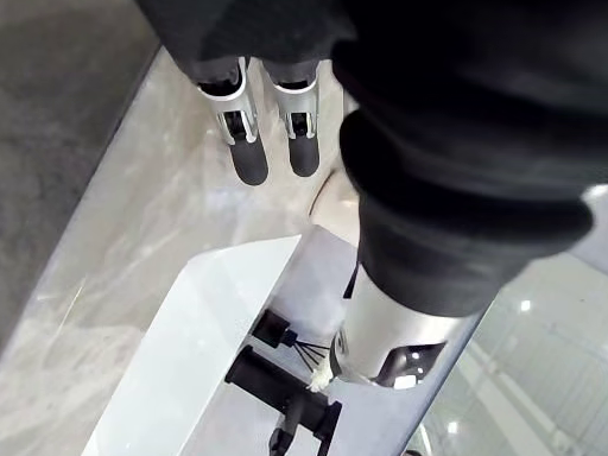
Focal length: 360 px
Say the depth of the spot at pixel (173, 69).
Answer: 116mm or so.
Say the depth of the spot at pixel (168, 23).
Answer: 74mm or so.
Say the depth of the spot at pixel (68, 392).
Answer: 173mm or so.
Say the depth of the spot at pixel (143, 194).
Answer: 144mm or so.
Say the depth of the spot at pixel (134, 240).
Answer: 153mm or so.
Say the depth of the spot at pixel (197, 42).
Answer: 79mm or so.
